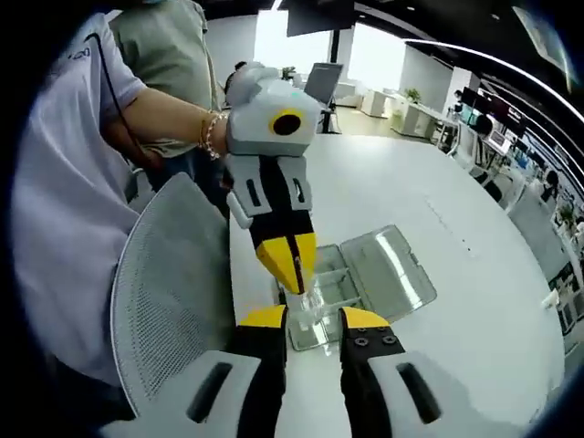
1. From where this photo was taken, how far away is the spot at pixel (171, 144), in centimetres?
Roughly 46.2 cm.
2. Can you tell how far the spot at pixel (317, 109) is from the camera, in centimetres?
It's about 14.0 cm away.
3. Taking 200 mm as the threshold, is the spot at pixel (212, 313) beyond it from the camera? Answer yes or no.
yes
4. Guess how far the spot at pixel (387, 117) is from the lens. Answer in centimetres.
About 382.3 cm from the camera.
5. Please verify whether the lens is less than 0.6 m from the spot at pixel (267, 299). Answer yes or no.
yes
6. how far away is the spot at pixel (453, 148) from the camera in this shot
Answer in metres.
Estimated at 1.554 m.
